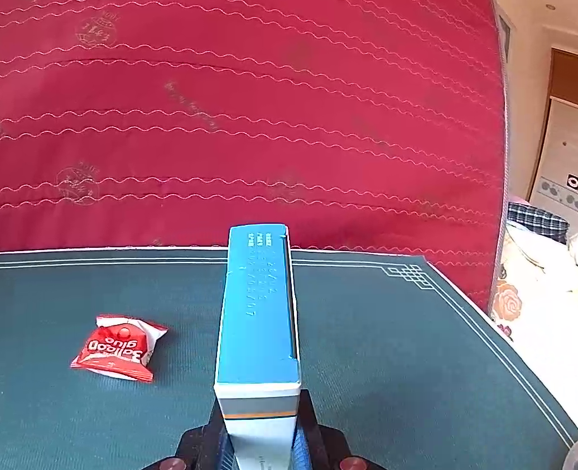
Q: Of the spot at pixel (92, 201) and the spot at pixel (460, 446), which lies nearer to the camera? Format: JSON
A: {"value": "spot at pixel (460, 446)"}
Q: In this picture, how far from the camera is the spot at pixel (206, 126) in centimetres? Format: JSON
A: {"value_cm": 48.5}
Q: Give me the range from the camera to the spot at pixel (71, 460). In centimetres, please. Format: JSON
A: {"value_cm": 15.7}
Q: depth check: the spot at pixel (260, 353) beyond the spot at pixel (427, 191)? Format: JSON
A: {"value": false}
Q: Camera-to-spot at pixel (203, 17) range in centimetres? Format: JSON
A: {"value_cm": 43.7}
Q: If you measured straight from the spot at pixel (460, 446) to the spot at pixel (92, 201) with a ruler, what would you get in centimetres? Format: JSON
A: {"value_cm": 52.6}
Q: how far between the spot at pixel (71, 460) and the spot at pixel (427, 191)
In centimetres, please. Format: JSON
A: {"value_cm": 69.6}
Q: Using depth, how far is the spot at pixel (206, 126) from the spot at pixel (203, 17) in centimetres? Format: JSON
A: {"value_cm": 18.0}
